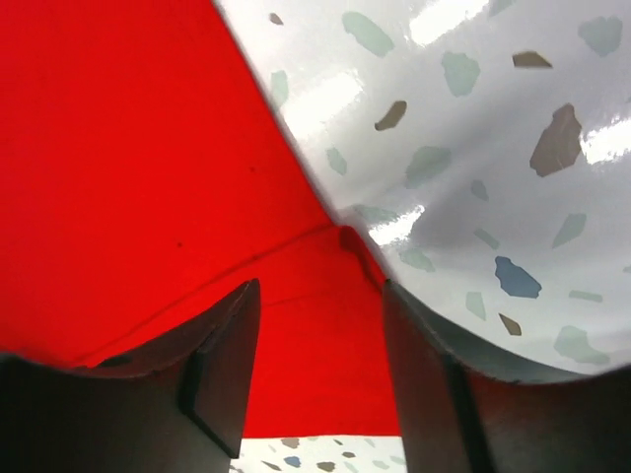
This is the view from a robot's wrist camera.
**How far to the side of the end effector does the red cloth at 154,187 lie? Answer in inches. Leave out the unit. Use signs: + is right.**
-3.5

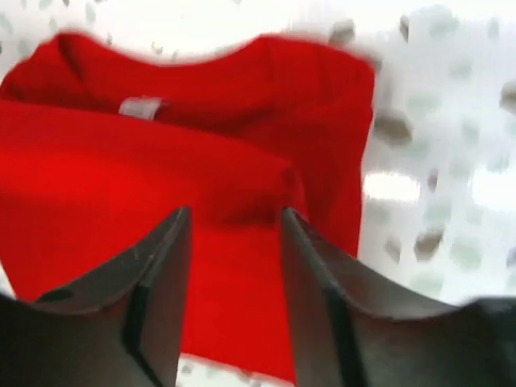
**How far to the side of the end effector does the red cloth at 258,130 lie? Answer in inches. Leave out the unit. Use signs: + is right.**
0.5

